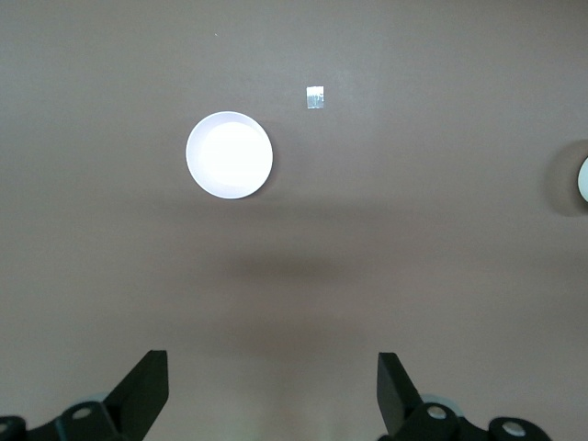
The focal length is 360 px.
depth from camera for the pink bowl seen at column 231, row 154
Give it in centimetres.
About 53.4 cm.
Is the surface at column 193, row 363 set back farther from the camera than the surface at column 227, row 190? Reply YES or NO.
YES.
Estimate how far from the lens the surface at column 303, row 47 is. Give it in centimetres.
About 49.8 cm.
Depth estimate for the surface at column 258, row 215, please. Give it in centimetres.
About 56.4 cm.
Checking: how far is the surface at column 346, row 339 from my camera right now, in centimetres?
About 61.6 cm.
